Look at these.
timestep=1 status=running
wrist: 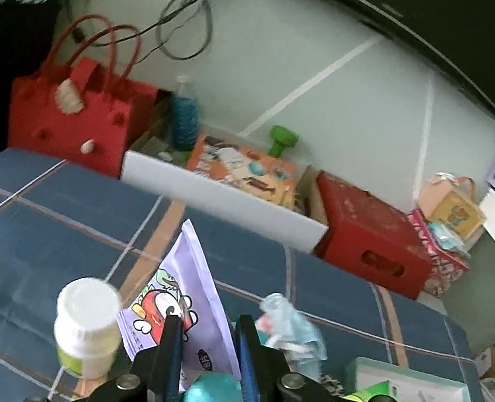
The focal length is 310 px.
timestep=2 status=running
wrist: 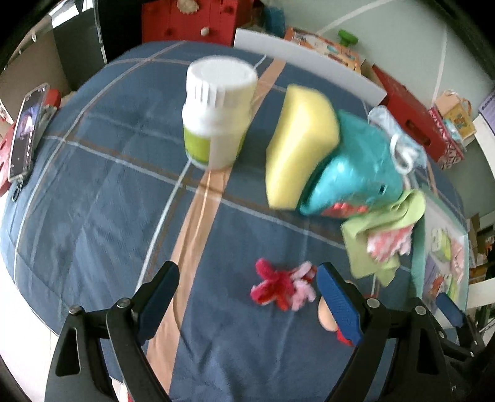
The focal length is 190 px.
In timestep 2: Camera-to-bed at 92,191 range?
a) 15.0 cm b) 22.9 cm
a
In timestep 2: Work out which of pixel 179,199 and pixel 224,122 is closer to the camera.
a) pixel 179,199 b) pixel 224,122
b
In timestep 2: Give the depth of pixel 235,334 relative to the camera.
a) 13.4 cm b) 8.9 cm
a
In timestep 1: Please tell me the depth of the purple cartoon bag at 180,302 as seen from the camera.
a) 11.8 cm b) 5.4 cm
a
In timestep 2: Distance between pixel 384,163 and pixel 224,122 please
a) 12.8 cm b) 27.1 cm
a
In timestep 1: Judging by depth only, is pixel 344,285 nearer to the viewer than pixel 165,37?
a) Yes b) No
a
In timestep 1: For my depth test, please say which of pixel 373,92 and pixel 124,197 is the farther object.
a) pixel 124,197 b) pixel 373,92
b
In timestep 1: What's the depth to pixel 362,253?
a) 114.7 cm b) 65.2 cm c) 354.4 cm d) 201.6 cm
b
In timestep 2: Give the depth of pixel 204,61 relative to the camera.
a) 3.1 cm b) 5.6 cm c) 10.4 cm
c
